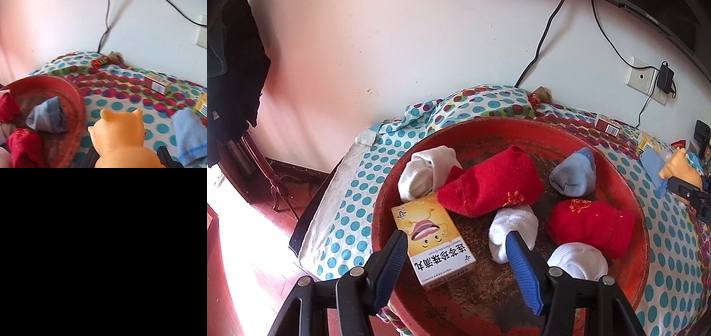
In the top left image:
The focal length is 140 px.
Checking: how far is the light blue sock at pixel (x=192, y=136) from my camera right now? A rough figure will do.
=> 0.17 m
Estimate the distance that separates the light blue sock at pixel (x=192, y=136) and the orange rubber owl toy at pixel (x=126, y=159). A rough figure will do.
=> 0.16 m
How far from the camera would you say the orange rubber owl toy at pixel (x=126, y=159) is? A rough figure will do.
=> 0.08 m
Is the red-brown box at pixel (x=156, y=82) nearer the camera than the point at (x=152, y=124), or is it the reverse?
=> The point at (x=152, y=124)
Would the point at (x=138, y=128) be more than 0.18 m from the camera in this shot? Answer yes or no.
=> No
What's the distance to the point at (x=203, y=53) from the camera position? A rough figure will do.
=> 0.29 m
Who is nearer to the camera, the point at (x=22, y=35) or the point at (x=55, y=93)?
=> The point at (x=55, y=93)
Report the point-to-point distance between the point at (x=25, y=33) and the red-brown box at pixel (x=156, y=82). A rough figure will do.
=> 0.74 m
